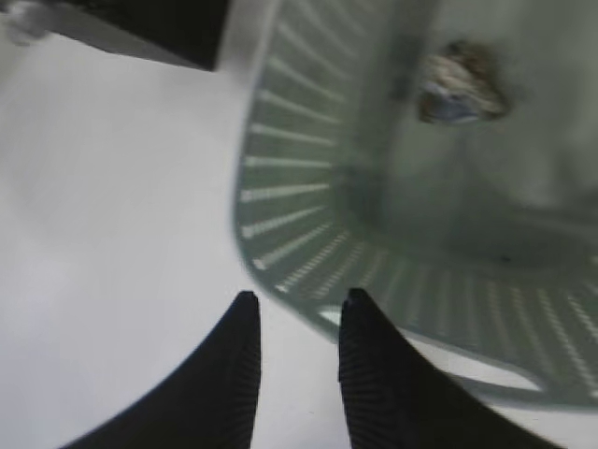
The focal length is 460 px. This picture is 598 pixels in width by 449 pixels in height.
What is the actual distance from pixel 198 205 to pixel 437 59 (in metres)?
0.144

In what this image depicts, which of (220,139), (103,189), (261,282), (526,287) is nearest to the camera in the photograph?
(261,282)

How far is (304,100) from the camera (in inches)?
6.87

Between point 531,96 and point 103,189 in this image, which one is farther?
point 103,189

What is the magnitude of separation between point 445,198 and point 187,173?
13.8 centimetres

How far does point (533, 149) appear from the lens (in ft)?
0.668

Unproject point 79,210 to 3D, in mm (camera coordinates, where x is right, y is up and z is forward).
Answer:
(-133, -2, 277)

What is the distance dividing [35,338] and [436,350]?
0.792 ft

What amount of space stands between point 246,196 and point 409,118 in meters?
0.102

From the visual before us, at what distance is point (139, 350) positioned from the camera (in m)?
0.269

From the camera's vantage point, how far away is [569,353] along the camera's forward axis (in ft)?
0.491

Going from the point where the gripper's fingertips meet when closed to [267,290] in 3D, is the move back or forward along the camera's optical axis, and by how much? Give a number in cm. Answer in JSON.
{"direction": "forward", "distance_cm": 2.5}

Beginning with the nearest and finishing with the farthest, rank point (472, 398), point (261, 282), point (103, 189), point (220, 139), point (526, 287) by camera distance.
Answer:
point (472, 398), point (261, 282), point (526, 287), point (220, 139), point (103, 189)

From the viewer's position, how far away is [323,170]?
21.6 cm

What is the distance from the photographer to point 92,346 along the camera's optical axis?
10.94 inches

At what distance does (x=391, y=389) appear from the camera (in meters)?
0.074

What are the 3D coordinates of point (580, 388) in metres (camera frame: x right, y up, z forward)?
(0.079, -0.051, 0.130)

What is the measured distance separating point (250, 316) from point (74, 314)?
0.735 ft

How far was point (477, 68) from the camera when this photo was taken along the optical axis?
0.196 m

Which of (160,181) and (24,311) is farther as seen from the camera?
(24,311)

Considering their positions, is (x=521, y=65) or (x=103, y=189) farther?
(x=103, y=189)

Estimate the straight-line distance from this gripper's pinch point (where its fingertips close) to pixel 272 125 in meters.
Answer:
0.066

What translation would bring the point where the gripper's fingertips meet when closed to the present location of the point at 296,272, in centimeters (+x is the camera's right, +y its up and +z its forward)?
(0.0, 0.2, 4.4)

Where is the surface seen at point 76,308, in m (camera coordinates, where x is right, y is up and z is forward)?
(-0.136, -0.061, 0.280)

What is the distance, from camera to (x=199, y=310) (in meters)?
0.258

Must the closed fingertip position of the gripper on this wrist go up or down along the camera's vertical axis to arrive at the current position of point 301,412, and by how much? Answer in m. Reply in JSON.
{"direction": "down", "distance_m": 0.083}

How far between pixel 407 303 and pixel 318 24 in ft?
0.357
